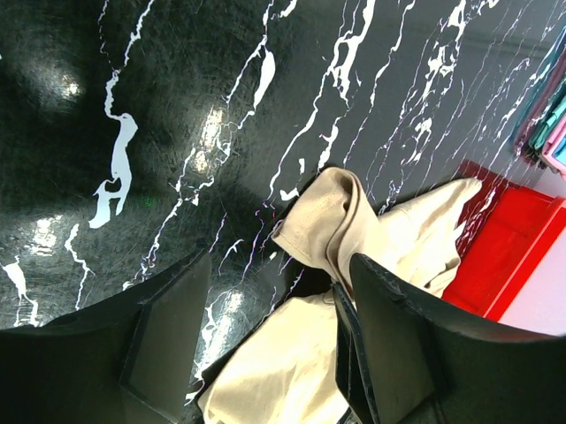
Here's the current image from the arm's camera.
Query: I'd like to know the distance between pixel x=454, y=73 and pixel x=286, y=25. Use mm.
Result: 186 mm
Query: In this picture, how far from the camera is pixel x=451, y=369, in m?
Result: 0.062 m
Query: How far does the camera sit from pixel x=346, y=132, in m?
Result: 0.229 m
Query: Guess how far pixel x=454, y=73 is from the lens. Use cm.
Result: 28.2 cm
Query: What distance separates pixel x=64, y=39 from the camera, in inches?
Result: 4.4 in
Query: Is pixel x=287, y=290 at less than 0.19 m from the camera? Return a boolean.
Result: False
